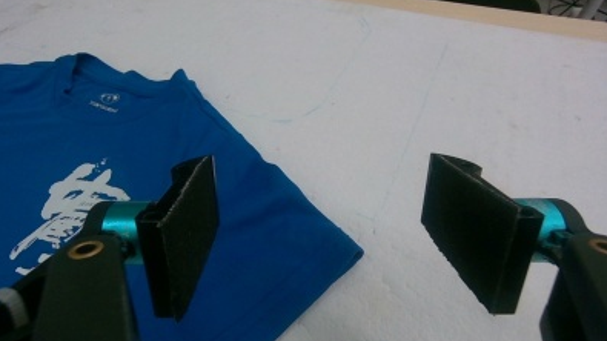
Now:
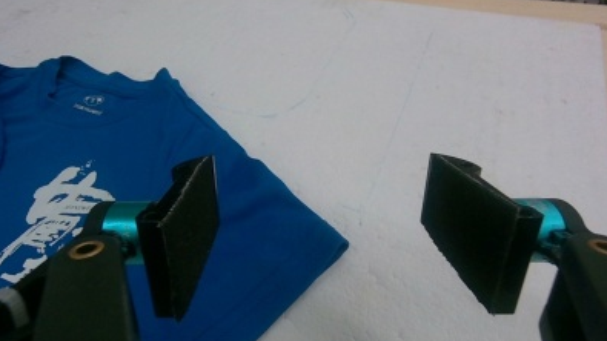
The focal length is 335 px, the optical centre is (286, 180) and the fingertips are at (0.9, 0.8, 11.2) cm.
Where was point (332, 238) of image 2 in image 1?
[347, 246]
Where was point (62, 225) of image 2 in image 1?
[76, 221]
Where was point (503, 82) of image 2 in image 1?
[517, 96]
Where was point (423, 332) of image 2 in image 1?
out of view
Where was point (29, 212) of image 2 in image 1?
[44, 208]
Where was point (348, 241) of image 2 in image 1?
[362, 250]
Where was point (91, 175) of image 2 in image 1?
[106, 173]
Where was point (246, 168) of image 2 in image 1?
[261, 172]
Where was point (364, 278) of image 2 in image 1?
[378, 287]
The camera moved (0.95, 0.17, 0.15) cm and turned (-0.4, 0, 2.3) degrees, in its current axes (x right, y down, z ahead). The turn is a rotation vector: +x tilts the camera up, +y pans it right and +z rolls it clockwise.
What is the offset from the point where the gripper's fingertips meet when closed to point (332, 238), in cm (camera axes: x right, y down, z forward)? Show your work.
Same point in image 1: (347, 246)
Lens distortion: small
Corrected for the turn = (347, 246) rotated by (0.4, 0, -2.3) degrees = (349, 241)
Shift in x = 349 − 332 = 17 px
Pixels from centre = 349 − 286 = 63 px
Depth = (focal length × move right − pixels from centre × move ahead) / shift = (335 × 0.95 − 63 × 0.15) / 17 = (318.25 − 9.45) / 17 = 308.8 / 17 = 18.2 cm
Right of the camera = (x − centre x) × depth / focal length = (332 − 286) × 18.2 / 335 = 2.5 cm
Down from the camera = (y − centre y) × depth / focal length = (238 − 180) × 18.2 / 335 = 3.2 cm
From the fingertips = (right, down, depth) − fingertips = (2.5, 3.2, 18.2) − (0.9, 0.8, 11.2) = (1.6, 2.4, 7.0) cm
Between the fingers? no
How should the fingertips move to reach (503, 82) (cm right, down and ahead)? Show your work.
Same point in image 1: (517, 96)
Lens distortion: small
Corrected for the turn = (517, 96) rotated by (0.4, 0, -2.3) degrees = (514, 84)
Shift in x = 514 − 503 = 11 px
Pixels from centre = 514 − 286 = 228 px
Depth = (focal length × move right − pixels from centre × move ahead) / shift = (335 × 0.95 − 228 × 0.15) / 11 = (318.25 − 34.2) / 11 = 284.05 / 11 = 25.8 cm
Right of the camera ≈ 16.9 cm
Down from the camera ≈ -7.7 cm
From the fingertips = (right, down, depth) − fingertips = (16.9, -7.7, 25.8) − (0.9, 0.8, 11.2) = (16.0, -8.5, 14.6) cm
Between the fingers? no
